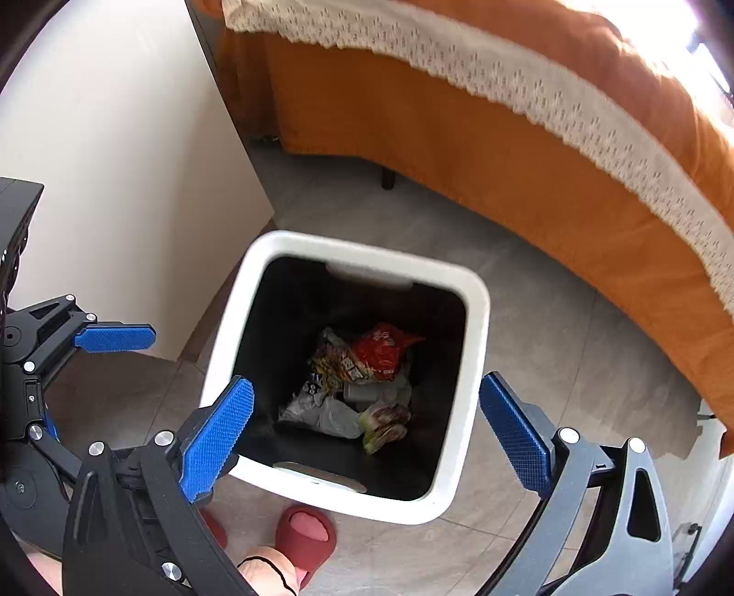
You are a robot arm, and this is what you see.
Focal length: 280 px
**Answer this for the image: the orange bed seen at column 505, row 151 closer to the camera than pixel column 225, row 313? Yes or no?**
no

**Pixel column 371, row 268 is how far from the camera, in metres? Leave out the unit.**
0.227

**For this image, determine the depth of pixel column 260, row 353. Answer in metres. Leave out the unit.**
0.260

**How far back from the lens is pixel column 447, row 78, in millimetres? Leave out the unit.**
232

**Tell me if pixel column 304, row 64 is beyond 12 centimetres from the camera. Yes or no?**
yes

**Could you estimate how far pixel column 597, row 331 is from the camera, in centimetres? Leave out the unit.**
48.6

